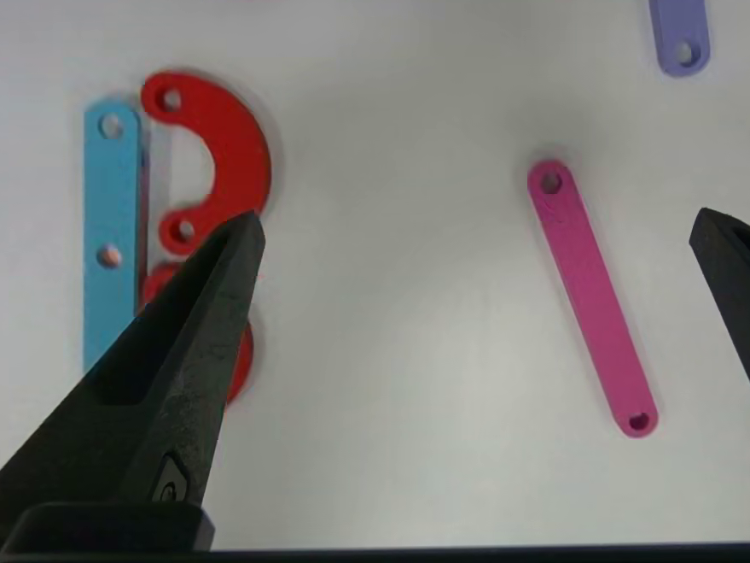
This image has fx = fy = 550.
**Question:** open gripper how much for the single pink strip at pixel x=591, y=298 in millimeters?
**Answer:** 19 millimeters.

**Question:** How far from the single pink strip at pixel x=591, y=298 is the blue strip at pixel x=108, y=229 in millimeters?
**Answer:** 194 millimeters.

